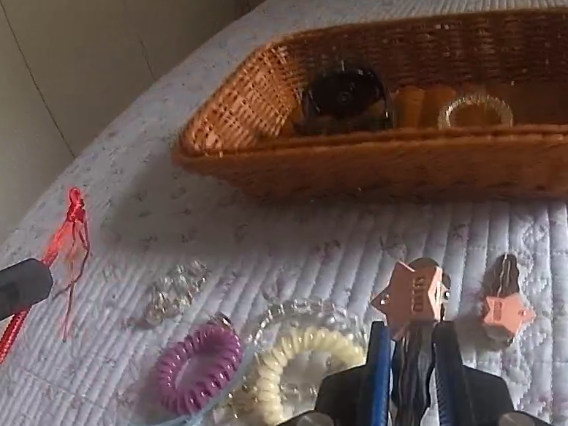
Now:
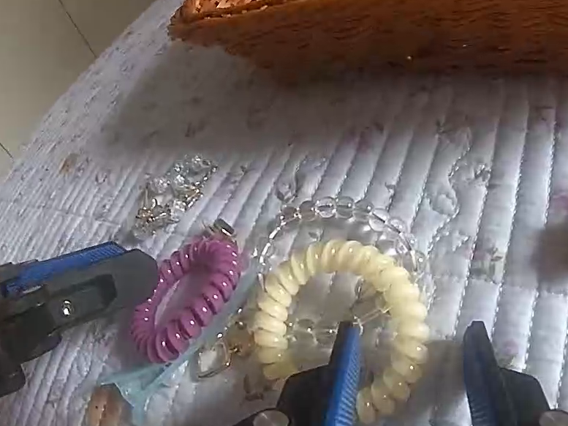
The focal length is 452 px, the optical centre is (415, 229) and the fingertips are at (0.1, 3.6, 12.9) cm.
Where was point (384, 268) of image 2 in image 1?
[347, 346]
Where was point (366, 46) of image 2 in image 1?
[326, 182]
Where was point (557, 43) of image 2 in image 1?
[469, 179]
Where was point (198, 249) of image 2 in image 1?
[206, 335]
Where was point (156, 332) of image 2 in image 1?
[181, 391]
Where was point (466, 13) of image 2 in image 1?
[400, 164]
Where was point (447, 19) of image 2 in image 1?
[387, 168]
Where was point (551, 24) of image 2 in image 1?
[463, 168]
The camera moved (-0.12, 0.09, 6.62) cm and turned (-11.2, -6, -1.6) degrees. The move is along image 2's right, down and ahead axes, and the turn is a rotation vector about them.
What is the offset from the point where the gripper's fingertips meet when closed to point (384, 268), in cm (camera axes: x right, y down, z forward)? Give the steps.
Same point in image 1: (347, 346)
Lens distortion: too large to triangulate
Estimated depth ≈ 13.2 cm
Right of the camera = (x - centre x) * depth / focal length = (384 - 415) * 13.2 / 452 = -0.9 cm
Down from the camera = (y - centre y) * depth / focal length = (268 - 229) * 13.2 / 452 = 1.1 cm
Offset = (right, down, depth) - fingertips = (-0.9, 1.1, 13.2) - (0.1, 3.6, 12.9) = (-1.0, -2.5, 0.3) cm
Between the fingers? no
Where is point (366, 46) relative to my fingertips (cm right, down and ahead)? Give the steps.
Same point in image 1: (326, 182)
Lens distortion: too large to triangulate
Estimated depth ≈ 18.4 cm
Right of the camera ≈ -2.1 cm
Down from the camera ≈ -7.9 cm
Offset = (right, down, depth) - fingertips = (-2.1, -7.9, 18.4) - (0.1, 3.6, 12.9) = (-2.2, -11.5, 5.5) cm
Between the fingers? no
